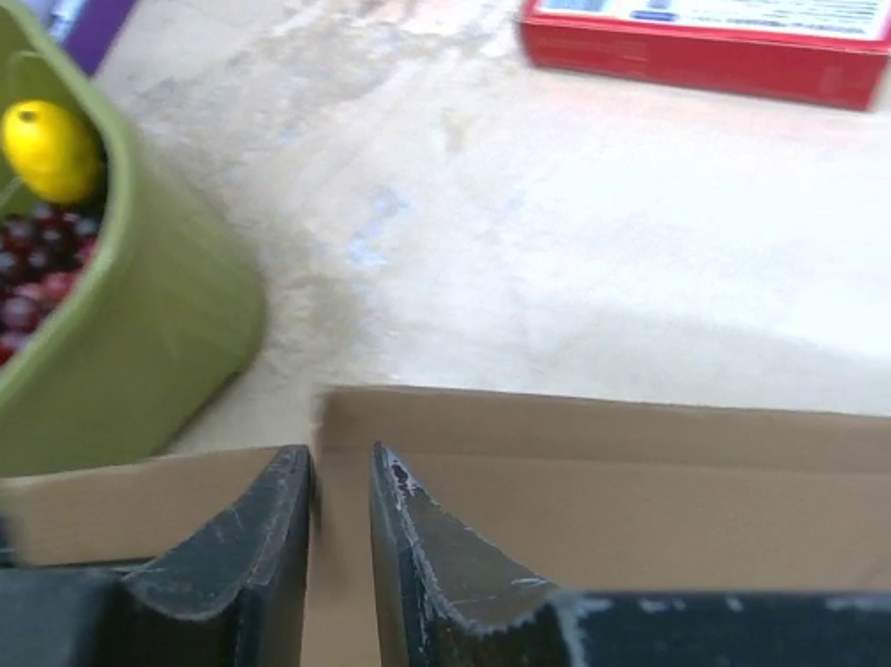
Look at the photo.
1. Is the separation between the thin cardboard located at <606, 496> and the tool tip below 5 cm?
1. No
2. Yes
1
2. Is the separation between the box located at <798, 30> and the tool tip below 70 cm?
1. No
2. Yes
2
